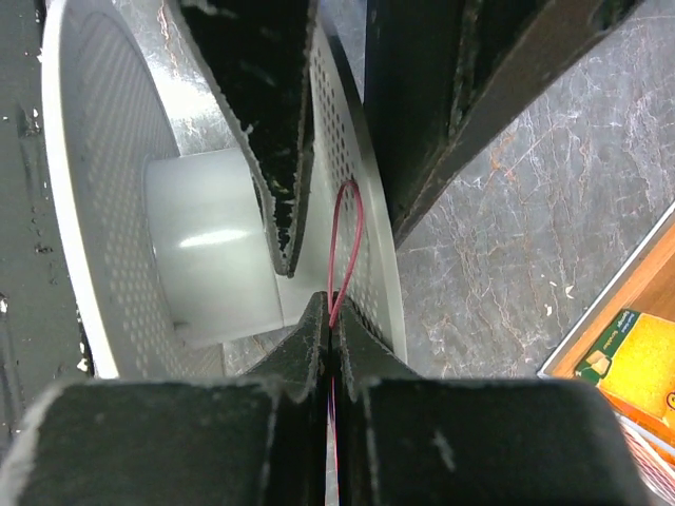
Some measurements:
1. Range to the flange seen at <348, 137>?
approximately 0.098 m
2. Check which of the surface at <380, 104> and the surface at <638, 407> is farther from the camera.
the surface at <638, 407>
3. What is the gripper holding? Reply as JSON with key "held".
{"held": "thin red wire"}
4. What is the direct line distance between the flange seen at <348, 137> and the surface at <638, 407>?
approximately 0.312 m
5. The surface at <556, 84> is it farther from camera than the surface at <366, 264>? (yes/no)
yes
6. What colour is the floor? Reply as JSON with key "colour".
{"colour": "grey"}
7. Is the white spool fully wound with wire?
No, the spool's core is bare.
